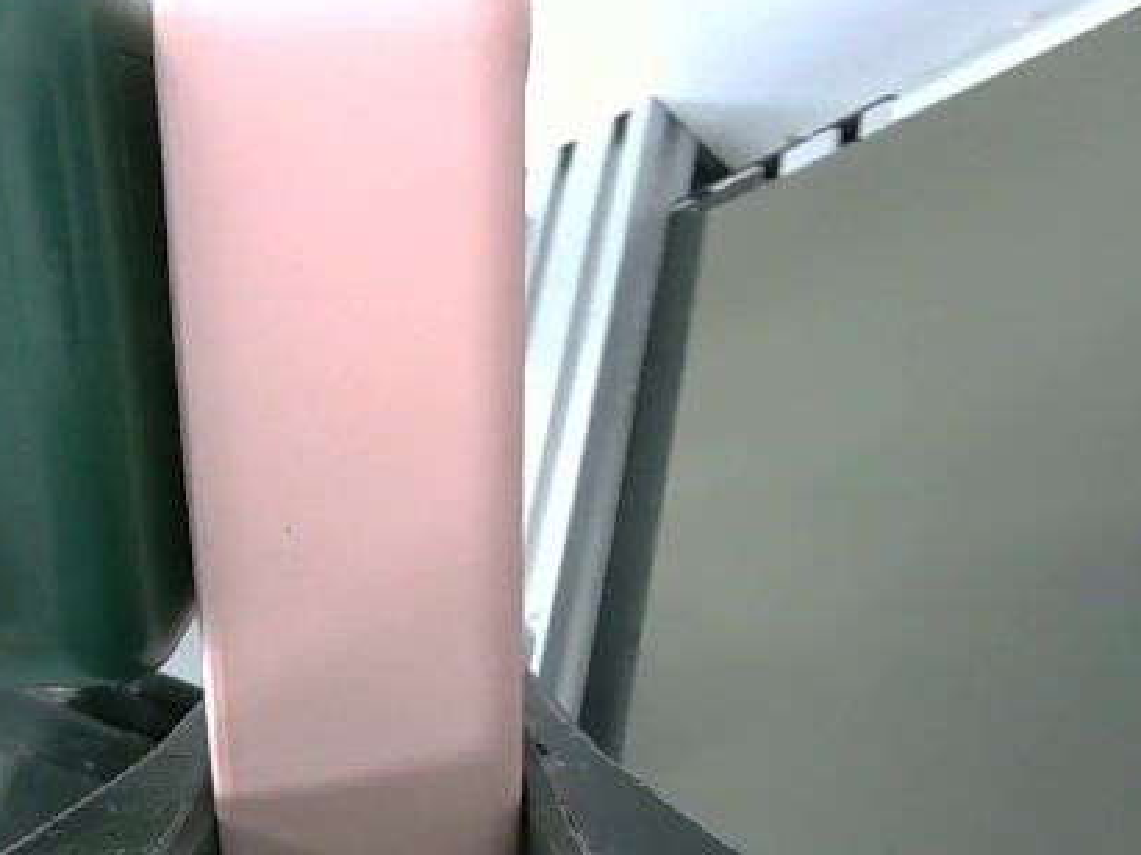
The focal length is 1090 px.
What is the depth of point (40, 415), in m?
0.081
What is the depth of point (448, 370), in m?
0.084
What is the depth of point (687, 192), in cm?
39.6
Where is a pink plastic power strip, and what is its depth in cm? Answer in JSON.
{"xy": [342, 126], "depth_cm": 7.9}
